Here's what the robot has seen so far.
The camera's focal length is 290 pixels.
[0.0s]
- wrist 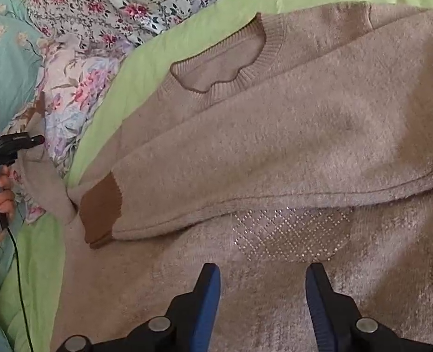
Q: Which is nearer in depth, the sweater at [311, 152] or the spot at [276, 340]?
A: The spot at [276, 340].
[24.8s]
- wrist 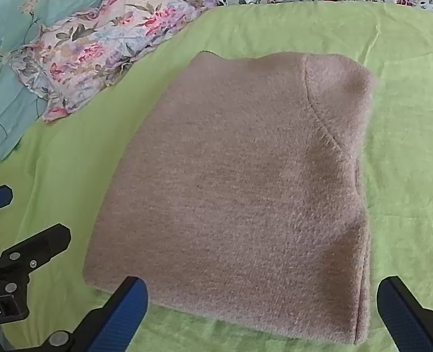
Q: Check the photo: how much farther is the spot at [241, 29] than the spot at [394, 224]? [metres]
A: 0.290 m.
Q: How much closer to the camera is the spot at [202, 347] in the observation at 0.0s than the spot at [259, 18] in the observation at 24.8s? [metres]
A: 0.407 m.
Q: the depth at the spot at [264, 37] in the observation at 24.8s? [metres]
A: 0.439 m.
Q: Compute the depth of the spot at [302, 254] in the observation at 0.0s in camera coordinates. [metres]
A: 0.159 m.
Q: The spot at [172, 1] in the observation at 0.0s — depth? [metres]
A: 0.464 m.
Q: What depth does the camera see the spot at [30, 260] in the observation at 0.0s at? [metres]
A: 0.471 m.
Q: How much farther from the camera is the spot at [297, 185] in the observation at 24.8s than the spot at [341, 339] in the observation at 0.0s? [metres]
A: 0.126 m.
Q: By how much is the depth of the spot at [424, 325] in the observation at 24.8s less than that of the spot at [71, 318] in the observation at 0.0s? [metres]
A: 0.221 m.
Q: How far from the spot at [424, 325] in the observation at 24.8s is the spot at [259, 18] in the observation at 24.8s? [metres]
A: 0.548 m.
